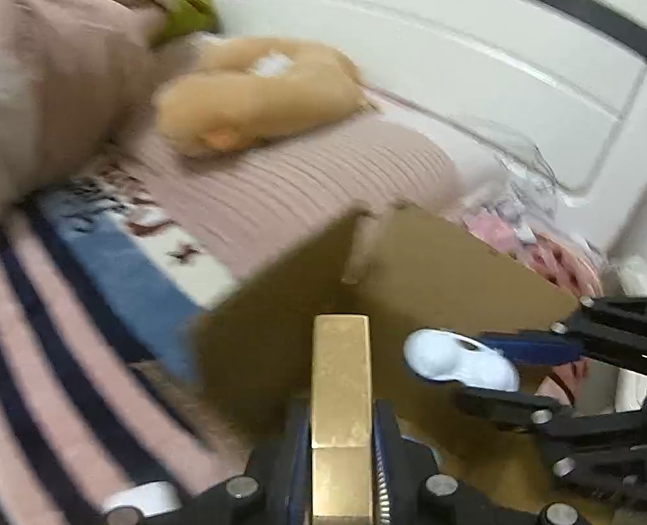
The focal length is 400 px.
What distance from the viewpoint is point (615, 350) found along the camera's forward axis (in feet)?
0.53

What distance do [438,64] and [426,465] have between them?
0.67 m

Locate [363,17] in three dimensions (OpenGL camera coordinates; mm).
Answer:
(69, 466, -644)

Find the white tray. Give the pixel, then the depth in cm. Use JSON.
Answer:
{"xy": [455, 364], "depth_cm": 19.2}

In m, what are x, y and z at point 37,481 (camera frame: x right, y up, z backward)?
(-0.230, -0.162, -0.215)

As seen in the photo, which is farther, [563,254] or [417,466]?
[563,254]

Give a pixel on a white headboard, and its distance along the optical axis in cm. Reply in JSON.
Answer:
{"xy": [470, 19], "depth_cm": 53.8}

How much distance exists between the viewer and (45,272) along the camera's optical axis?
37.9 centimetres

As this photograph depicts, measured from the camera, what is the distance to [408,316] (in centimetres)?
25.8

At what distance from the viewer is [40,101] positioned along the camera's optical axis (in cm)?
35.8

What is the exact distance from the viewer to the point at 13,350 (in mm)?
297

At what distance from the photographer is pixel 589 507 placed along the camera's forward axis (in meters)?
0.11

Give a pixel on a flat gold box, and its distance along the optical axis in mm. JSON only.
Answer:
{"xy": [342, 451], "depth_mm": 103}

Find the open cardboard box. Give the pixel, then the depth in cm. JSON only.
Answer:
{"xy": [278, 323], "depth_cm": 21.1}

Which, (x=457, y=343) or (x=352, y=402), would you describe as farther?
(x=457, y=343)

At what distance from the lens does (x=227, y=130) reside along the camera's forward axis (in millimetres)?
422

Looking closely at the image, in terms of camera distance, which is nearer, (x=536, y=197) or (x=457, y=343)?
(x=457, y=343)

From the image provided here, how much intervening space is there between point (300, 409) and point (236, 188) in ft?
1.13

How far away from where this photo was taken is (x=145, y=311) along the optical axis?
364mm

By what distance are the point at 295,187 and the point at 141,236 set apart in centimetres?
19.9

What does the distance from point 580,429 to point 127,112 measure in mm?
658
